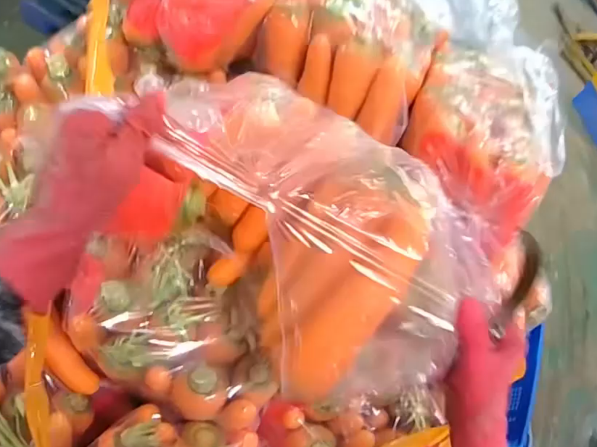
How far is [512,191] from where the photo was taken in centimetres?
55.9

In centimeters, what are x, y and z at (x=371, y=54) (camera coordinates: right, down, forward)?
(11.2, -23.7, 60.3)

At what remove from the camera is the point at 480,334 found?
0.336 meters

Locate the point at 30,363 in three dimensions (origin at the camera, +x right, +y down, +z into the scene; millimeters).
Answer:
(-267, 157, 387)

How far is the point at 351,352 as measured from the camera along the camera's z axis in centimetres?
37.9

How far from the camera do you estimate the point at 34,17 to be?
4.798 feet

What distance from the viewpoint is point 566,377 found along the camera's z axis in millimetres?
2088

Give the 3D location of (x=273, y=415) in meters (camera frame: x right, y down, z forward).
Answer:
(-0.025, 0.271, 0.586)

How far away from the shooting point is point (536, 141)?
0.575 meters

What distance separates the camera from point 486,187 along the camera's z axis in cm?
59.6

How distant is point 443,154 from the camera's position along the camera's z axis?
1.978ft

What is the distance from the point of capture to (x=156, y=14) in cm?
55.6
